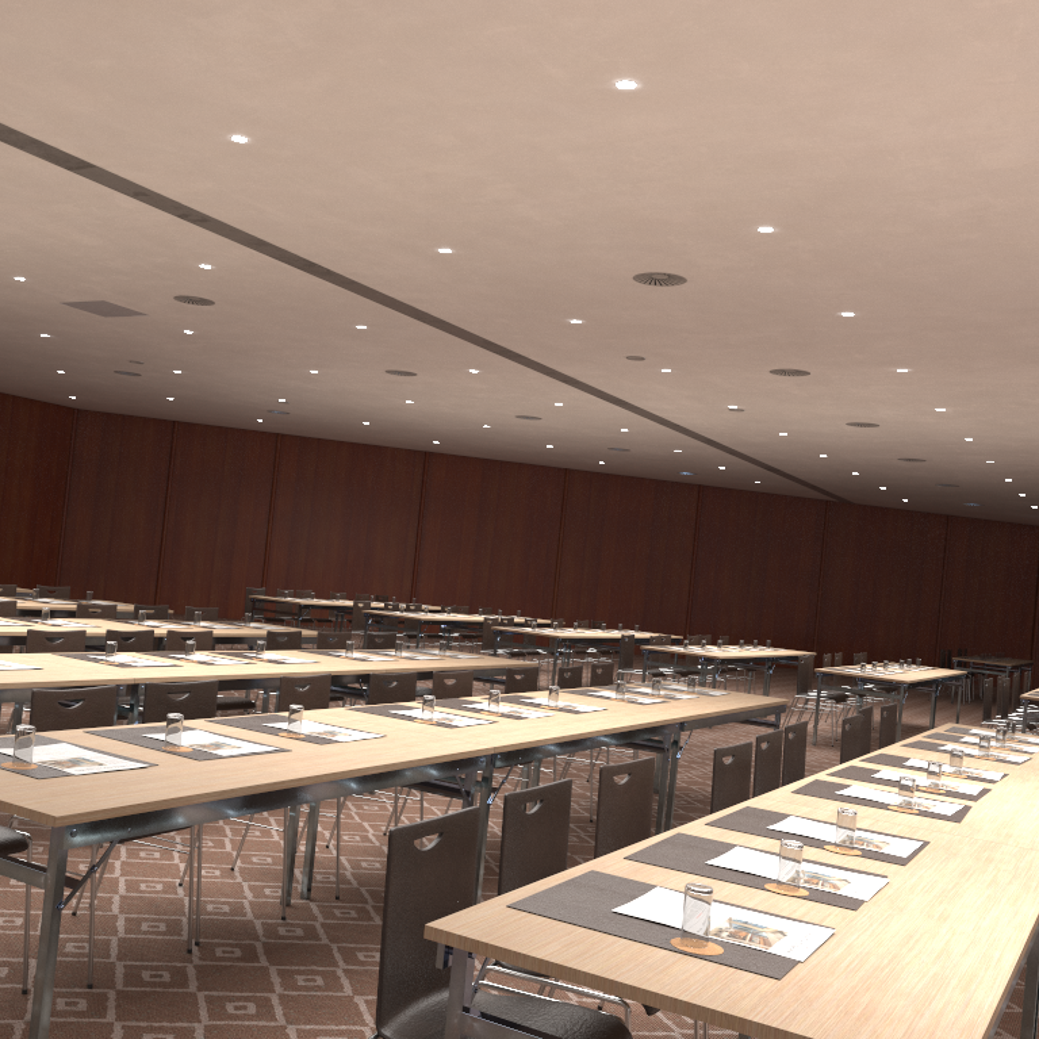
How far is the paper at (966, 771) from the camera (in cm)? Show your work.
Opposite edges: (905, 762), (1002, 778)
Real size ≈ 45.5 cm
Apparent size = sqrt((1002 - 905)^2 + (778 - 762)^2) = 98 px
Focal length ≈ 1200 px
Distance from the camera = focal length * real size / apparent size = 1200 * 45.5 / 98 = 557.1 cm
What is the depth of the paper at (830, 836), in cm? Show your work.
Opposite edges: (776, 822), (916, 850)
Real size ≈ 43.4 cm
Apparent size = sqrt((916 - 776)^2 + (850 - 822)^2) = 143 px
Distance from the camera = focal length * real size / apparent size = 1200 * 43.4 / 143 = 364.2 cm
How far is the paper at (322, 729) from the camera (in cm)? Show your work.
Opposite edges: (262, 723), (376, 737)
Real size ≈ 45.1 cm
Apparent size = sqrt((376 - 262)^2 + (737 - 723)^2) = 115 px
Distance from the camera = focal length * real size / apparent size = 1200 * 45.1 / 115 = 470.6 cm
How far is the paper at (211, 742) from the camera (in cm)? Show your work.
Opposite edges: (144, 735), (275, 751)
Real size ≈ 46.1 cm
Apparent size = sqrt((275 - 144)^2 + (751 - 735)^2) = 132 px
Distance from the camera = focal length * real size / apparent size = 1200 * 46.1 / 132 = 419.1 cm
